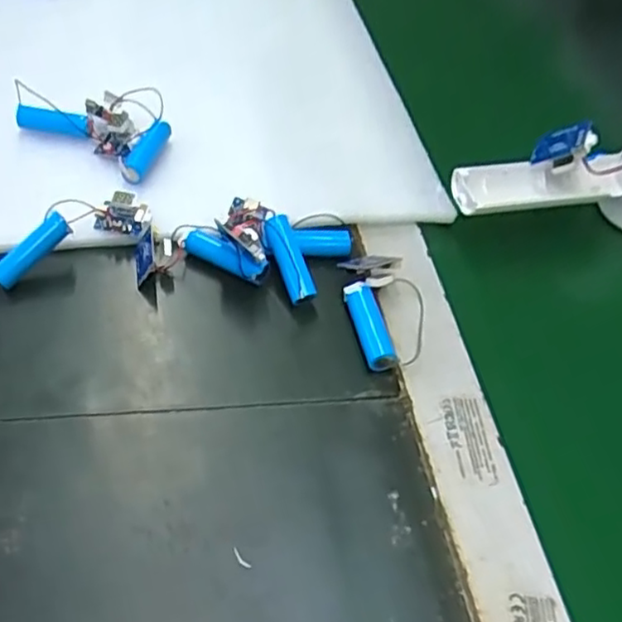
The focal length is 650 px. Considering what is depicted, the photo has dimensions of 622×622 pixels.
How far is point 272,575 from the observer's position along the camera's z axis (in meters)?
0.26

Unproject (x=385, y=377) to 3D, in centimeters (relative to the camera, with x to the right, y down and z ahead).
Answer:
(3.6, 3.6, 34.4)

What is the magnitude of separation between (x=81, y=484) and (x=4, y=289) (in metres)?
0.13

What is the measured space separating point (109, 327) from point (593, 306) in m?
0.33

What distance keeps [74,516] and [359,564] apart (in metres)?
0.13

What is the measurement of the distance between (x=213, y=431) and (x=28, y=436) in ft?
0.29

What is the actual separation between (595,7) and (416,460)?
1821mm

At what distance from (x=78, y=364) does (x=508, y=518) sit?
216 mm

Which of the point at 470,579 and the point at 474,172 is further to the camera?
the point at 474,172

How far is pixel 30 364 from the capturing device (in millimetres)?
316

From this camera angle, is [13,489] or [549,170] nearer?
[13,489]

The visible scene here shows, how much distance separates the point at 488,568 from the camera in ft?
0.93

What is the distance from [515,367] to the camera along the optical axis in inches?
20.34

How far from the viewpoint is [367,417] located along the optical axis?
1.071ft

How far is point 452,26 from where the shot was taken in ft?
6.04

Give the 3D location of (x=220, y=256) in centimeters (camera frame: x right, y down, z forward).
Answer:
(-5.2, -2.9, 37.0)

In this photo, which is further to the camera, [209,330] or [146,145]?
[146,145]

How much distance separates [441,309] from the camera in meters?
0.38

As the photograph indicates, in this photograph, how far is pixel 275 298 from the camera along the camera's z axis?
0.38 metres

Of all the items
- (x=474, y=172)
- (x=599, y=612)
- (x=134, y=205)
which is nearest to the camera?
(x=134, y=205)

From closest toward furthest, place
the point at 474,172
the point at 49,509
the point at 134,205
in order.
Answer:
the point at 49,509 → the point at 134,205 → the point at 474,172

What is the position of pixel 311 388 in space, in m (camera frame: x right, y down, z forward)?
(-0.001, 0.040, 0.333)

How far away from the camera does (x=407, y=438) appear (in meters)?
0.32
